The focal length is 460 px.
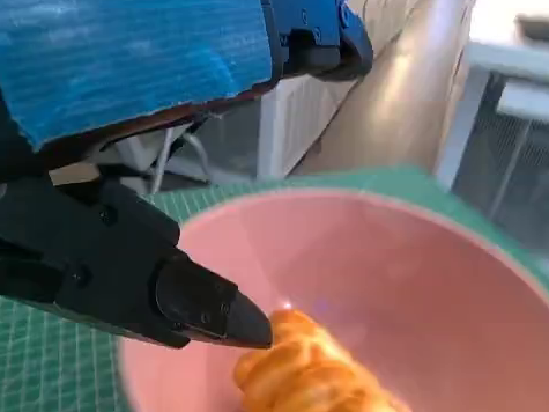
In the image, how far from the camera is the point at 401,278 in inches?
11.08

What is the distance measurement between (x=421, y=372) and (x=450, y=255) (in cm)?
7.1

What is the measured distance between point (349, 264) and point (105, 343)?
168mm

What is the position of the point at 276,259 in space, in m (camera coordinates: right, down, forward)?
(0.002, 0.034, 0.284)

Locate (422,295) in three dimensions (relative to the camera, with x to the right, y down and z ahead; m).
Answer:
(0.090, 0.055, 0.274)

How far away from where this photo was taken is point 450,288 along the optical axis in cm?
26.1

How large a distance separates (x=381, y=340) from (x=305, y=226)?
0.087 meters

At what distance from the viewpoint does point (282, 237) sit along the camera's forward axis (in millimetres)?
283

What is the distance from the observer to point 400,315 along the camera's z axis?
28.1 centimetres

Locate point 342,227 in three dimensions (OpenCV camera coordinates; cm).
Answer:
(4.3, 1.4, 28.7)

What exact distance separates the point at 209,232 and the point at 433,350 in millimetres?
147

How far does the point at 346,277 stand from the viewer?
29.3cm

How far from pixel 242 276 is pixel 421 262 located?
0.356 ft

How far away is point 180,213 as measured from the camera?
0.425 meters

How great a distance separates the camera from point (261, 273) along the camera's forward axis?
0.913ft

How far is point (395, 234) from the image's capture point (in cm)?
27.8

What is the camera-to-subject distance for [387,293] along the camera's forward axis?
286mm
